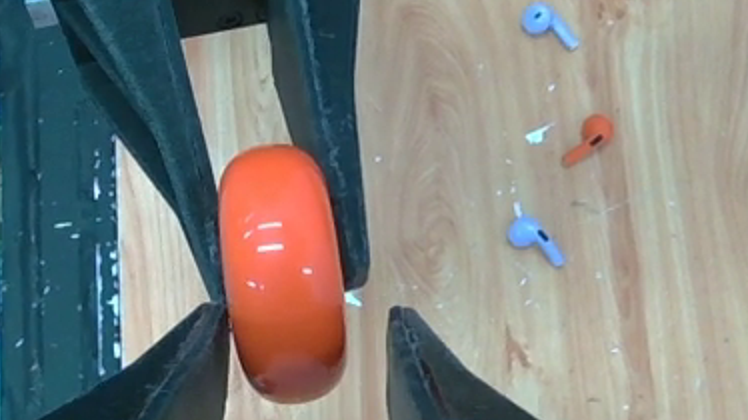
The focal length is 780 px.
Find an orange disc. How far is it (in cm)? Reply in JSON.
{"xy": [281, 265], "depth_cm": 12.8}
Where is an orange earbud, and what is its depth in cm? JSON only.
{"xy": [597, 131], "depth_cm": 41.3}
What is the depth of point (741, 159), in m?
0.420
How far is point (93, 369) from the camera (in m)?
0.398
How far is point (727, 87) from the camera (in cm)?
42.5
